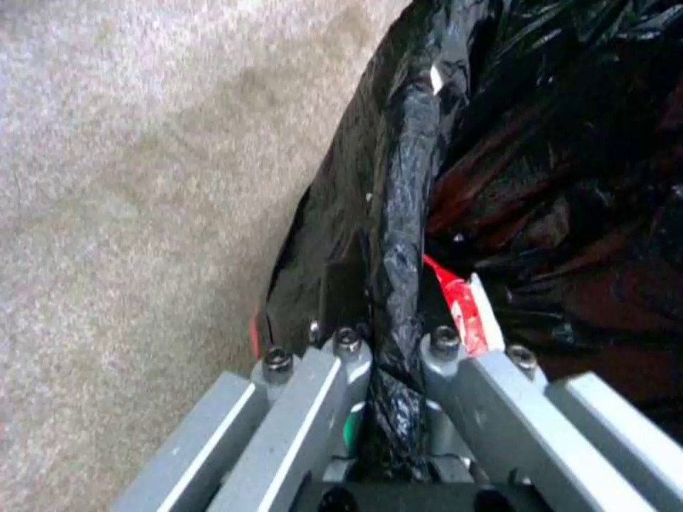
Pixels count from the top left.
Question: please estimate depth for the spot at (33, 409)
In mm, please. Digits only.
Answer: 231

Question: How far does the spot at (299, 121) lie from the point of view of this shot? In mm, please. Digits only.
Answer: 386

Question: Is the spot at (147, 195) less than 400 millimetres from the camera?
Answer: yes

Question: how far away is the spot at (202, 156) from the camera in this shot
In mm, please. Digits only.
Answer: 323

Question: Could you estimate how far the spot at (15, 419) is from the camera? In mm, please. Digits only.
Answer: 226

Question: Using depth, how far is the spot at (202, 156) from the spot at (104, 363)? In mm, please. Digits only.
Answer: 154

